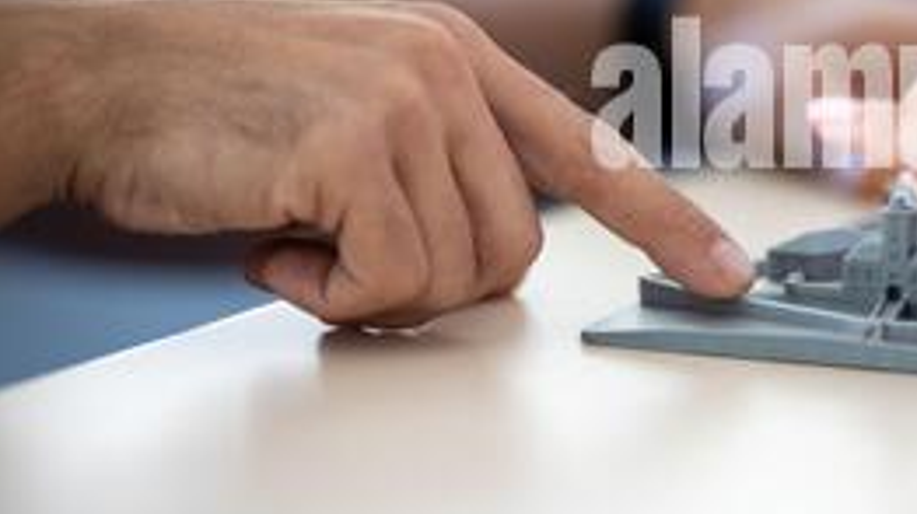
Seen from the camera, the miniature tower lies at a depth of 799 millimetres.
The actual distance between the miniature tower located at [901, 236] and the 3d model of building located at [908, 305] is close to 17 millimetres.
